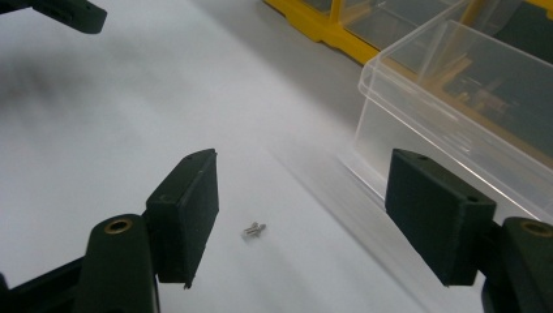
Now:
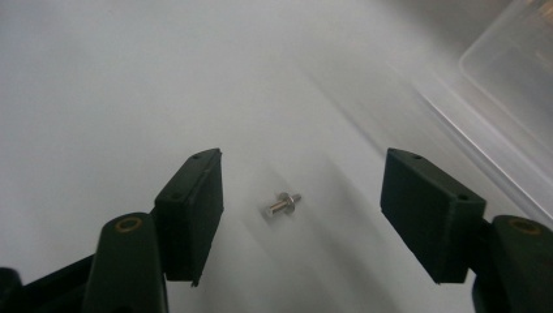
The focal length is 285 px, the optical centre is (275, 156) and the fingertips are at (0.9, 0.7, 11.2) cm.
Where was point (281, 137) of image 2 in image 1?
[253, 190]
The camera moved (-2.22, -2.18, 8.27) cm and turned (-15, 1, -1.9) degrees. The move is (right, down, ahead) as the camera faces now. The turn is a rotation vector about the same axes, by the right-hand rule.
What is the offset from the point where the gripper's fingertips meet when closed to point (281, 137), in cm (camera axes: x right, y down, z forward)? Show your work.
In image 1: (253, 190)
Lens distortion: small
Corrected for the turn = (253, 190) rotated by (15, -1, 1.9) degrees = (248, 114)
Parallax in x = 248 - 281 = -33 px
Pixels from centre = 248 - 275 = -27 px
Depth = (focal length · move right - pixels from centre · move ahead) / parallax = (285 · (-2.22) - (-27) · 8.27) / (-33) = (-632.7 - (-223.29)) / (-33) = -409.41 / (-33) = 12.4 cm
Right of the camera = (x - centre x) · depth / focal length = (281 - 275) · 12.4 / 285 = 0.3 cm
Down from the camera = (y - centre y) · depth / focal length = (137 - 156) · 12.4 / 285 = -0.8 cm
Offset = (right, down, depth) - fingertips = (0.3, -0.8, 12.4) - (0.9, 0.7, 11.2) = (-0.6, -1.5, 1.2) cm
Between the fingers? no
